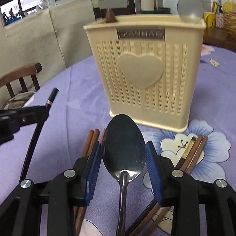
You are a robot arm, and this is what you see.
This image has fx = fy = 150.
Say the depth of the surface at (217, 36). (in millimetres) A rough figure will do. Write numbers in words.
five hundred sixty-six millimetres

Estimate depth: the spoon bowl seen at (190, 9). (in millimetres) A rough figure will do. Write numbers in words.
one hundred thirty-five millimetres

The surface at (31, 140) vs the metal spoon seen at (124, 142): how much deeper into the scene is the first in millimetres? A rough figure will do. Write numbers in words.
forty-three millimetres

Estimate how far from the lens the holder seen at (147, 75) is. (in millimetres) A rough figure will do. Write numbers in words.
one hundred seventy millimetres

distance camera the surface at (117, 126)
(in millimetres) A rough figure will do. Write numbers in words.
one hundred twenty-one millimetres

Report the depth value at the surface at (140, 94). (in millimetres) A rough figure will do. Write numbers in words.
one hundred ninety-nine millimetres

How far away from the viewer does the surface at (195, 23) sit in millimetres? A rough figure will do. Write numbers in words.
one hundred forty millimetres

